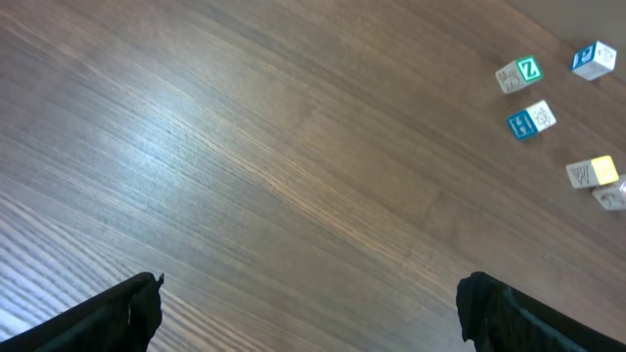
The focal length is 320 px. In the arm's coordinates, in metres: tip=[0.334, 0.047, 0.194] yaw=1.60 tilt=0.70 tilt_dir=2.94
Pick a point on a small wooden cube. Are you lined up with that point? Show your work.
Small wooden cube: pixel (592, 172)
Going straight down, the gripper lands at: (269, 259)
Error right in the image ≈ 0.360 m
Error up in the image ≈ 0.099 m
Image right, in the arm's axes = (cos(yaw), sin(yaw)) = (cos(1.60), sin(1.60)) = (-0.029, 1.000)
Image up, in the arm's axes = (-sin(yaw), cos(yaw)) = (-1.000, -0.029)
Move = error right * image right + error up * image up = 0.360 * (-0.029, 1.000) + 0.099 * (-1.000, -0.029) = (-0.109, 0.357) m
Target = tip + move = (0.334, 0.047) + (-0.109, 0.357) = (0.225, 0.404) m
Length of the move = sqrt((-0.109)^2 + 0.357^2) = 0.373 m
Lined up (within 0.02 m)? 0.373 >= 0.02, so no
